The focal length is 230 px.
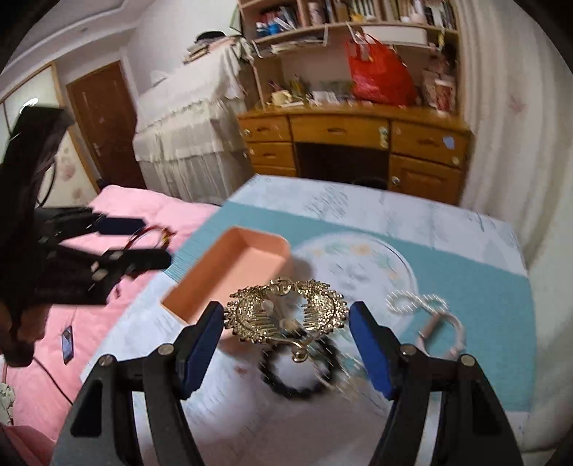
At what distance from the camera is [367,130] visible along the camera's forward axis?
0.839 metres

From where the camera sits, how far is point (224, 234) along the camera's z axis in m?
0.356

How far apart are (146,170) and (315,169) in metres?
1.791

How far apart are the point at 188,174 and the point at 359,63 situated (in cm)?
136.0

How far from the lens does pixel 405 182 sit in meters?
0.884

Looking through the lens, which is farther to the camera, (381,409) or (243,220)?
(243,220)

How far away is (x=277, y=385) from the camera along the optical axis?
7.82 inches

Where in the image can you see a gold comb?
(286, 314)

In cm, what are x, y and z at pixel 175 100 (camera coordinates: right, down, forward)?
(-84.2, -102.5, 134.0)

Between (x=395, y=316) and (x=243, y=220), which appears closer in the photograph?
(x=395, y=316)

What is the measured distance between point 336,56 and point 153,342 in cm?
159.0

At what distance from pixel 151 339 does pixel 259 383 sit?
7.41 inches

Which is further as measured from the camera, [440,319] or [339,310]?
[440,319]

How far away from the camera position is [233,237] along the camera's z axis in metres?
0.367

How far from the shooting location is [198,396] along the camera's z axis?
20.2 cm

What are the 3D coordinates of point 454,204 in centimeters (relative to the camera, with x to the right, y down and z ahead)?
(75.1, -14.1, 78.8)

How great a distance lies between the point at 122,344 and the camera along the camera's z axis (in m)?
0.266

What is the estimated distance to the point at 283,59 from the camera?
122.9 centimetres
